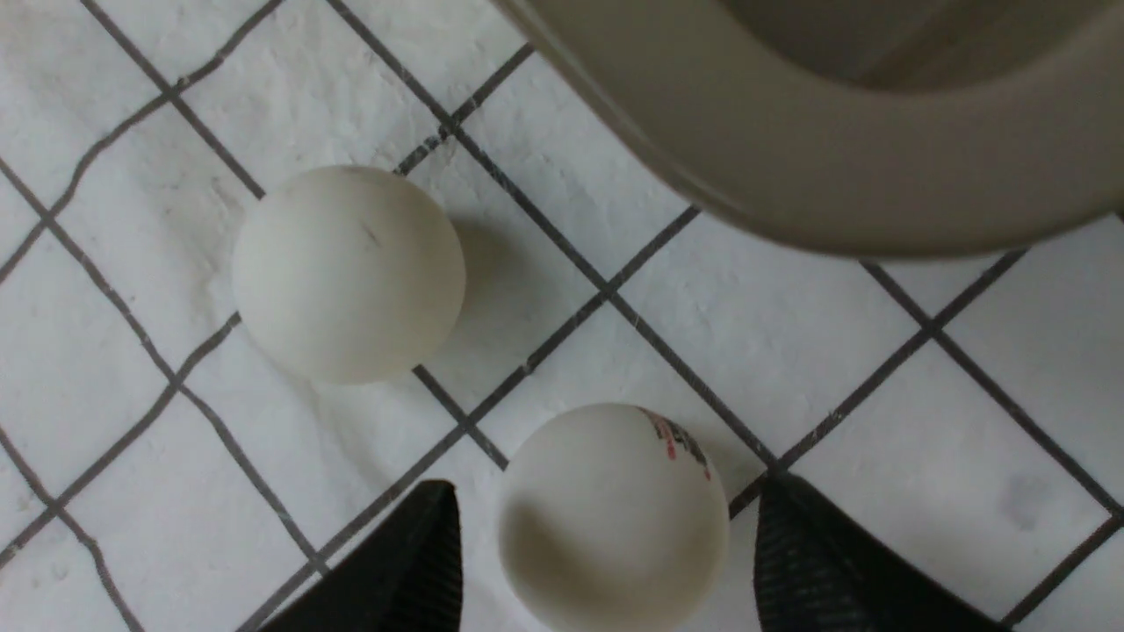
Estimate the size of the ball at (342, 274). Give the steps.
Physical size ≈ 4.0 cm
Edges: (233, 274), (464, 274)
Apparent size = 464 − 233 = 231 px
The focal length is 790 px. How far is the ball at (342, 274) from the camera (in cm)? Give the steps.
Distance = focal length × physical size ÷ apparent size = 790 × 4.0 ÷ 231 = 13.7 cm
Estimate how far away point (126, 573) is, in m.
0.17
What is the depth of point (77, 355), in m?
0.17
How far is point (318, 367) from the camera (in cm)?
14.0
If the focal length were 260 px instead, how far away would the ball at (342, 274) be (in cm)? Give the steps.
Distance = focal length × physical size ÷ apparent size = 260 × 4.0 ÷ 231 = 4.5 cm
